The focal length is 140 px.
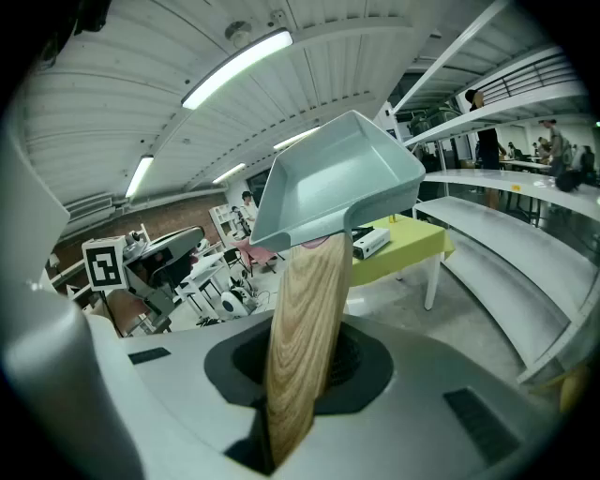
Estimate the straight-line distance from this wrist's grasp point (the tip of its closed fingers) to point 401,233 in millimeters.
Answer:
999

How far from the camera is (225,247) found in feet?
16.22

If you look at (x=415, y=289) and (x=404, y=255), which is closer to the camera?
(x=404, y=255)

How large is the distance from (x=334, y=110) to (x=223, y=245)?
532.8 cm

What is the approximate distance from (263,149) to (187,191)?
2826 mm

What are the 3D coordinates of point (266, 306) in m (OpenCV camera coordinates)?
(-0.478, 0.904, 1.794)

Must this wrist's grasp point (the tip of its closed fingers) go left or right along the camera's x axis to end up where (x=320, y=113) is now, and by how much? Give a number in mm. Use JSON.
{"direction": "right", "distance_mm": 394}

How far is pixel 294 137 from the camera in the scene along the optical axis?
2.91 metres

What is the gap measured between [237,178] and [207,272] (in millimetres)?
4370

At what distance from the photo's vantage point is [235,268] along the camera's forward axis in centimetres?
335.5

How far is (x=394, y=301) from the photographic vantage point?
47.50 inches

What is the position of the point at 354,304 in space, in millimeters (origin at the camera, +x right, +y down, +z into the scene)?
(562, 690, 1385)

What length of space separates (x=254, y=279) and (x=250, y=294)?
0.65m

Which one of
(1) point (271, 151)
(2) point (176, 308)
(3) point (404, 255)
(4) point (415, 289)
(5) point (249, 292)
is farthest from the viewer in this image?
(1) point (271, 151)

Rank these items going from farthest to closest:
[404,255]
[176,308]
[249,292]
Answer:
[176,308]
[249,292]
[404,255]

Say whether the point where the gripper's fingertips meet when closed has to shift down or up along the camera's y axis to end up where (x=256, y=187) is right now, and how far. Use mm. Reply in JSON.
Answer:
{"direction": "up", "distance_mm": 2131}

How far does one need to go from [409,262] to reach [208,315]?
8.915 feet

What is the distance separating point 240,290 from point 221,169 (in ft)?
13.14

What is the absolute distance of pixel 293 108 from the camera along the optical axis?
7.322ft

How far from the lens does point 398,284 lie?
4.491 ft

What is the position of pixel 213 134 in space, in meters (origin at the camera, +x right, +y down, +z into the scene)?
(-1.687, -2.000, 2.074)

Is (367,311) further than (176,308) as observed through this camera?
No

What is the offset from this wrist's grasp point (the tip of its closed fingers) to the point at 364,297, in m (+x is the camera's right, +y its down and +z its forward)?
(0.685, 0.582, 1.307)

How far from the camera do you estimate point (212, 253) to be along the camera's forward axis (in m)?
4.13

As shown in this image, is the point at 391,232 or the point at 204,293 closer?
the point at 391,232

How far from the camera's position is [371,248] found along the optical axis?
72.9cm

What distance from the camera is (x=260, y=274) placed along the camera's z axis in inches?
109.04
